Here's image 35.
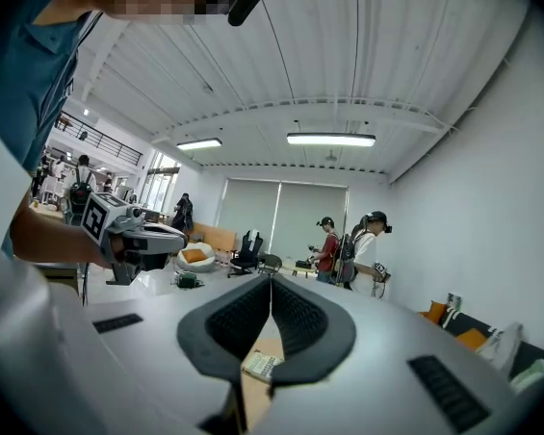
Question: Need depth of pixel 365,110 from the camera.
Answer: About 4.2 ft.

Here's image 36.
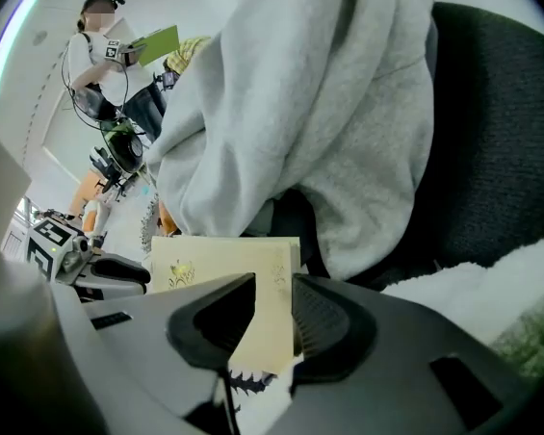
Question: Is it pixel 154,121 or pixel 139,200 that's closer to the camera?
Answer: Pixel 154,121.

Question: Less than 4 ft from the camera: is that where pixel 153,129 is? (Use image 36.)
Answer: Yes.

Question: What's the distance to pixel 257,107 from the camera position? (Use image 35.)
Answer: About 5.6 ft.

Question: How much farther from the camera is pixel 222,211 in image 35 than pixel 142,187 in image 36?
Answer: 8.0 ft.

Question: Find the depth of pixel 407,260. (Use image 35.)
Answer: About 6.6 ft.

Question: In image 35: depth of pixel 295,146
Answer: About 8.5 ft.

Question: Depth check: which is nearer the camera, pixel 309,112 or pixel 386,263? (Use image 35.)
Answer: Pixel 309,112.

